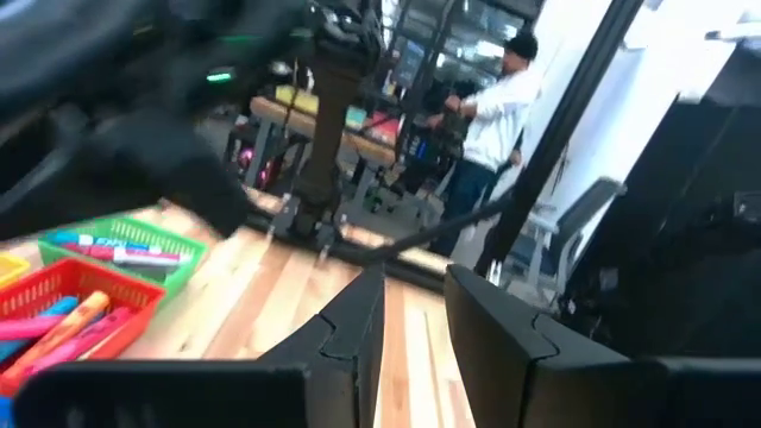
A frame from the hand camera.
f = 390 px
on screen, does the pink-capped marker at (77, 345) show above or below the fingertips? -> below
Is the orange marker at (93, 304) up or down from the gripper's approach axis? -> down
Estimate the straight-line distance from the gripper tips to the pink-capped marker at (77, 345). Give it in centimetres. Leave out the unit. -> 38.3
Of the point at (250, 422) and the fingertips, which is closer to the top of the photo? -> the fingertips
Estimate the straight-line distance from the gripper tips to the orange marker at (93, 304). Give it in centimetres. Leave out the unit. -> 42.4
